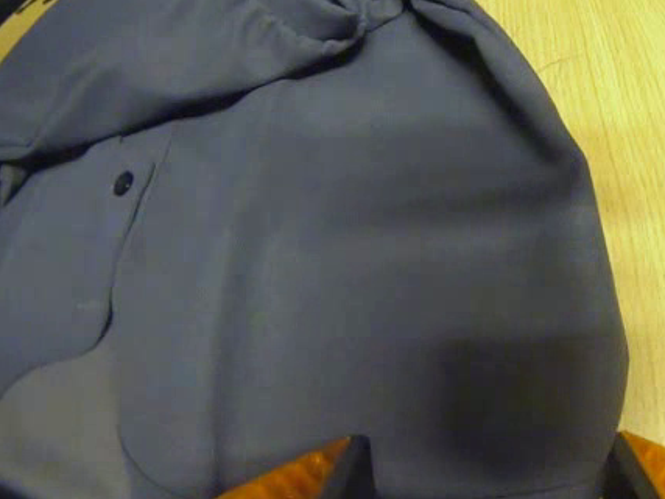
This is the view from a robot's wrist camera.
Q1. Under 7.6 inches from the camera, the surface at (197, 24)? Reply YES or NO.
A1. NO.

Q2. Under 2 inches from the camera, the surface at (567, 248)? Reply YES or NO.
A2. NO.

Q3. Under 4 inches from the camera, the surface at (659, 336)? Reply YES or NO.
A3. NO.

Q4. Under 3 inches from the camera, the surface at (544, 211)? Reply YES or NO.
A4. NO.

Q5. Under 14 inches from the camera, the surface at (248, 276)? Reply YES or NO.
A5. YES.

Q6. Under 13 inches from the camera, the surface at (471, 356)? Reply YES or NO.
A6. YES.

